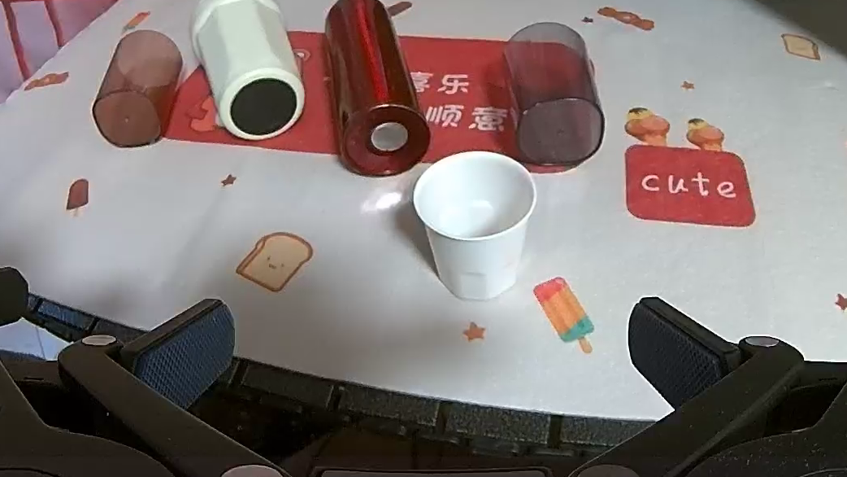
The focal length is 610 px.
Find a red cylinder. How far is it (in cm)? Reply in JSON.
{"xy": [380, 124], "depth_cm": 41.7}
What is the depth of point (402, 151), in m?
0.434
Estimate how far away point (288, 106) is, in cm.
47.3
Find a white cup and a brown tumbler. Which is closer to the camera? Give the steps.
White cup: pixel (475, 202), depth: about 35.8 cm
Brown tumbler: pixel (136, 92), depth: about 45.9 cm
Comparison: 35.8 < 45.9
Closer: white cup
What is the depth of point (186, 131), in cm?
50.4
